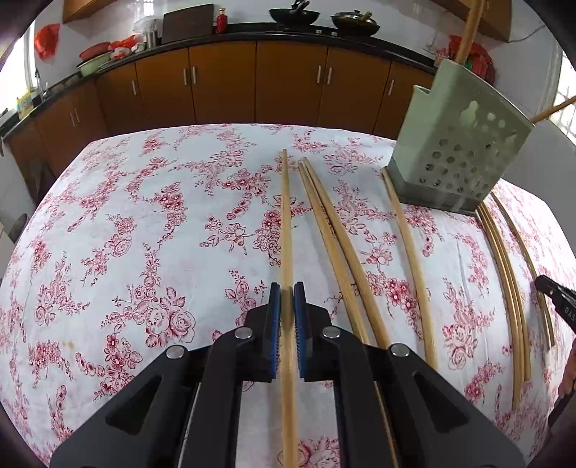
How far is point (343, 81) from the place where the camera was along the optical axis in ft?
3.263

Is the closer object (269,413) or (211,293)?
(269,413)

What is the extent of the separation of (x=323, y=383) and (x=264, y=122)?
135.1 cm

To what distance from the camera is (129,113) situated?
1.029m

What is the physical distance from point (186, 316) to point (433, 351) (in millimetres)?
156

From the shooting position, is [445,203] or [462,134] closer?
[462,134]

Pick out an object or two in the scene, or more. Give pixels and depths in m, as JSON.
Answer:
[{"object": "desk", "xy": [144, 223], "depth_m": 0.153}]

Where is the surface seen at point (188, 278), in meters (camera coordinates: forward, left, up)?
(0.129, 0.062, -0.028)

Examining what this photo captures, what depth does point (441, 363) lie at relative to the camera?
10.0 cm

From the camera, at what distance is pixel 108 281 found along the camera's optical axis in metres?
0.117

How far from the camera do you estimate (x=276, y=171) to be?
0.654 ft

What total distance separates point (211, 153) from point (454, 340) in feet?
0.894

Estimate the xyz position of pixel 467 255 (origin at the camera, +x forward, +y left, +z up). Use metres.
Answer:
(0.158, -0.170, -0.020)

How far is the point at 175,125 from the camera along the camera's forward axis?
1.168 meters

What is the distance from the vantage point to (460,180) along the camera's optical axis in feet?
0.536

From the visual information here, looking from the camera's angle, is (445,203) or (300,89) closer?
(445,203)

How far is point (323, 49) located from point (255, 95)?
1.525ft

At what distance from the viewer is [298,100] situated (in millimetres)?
1104
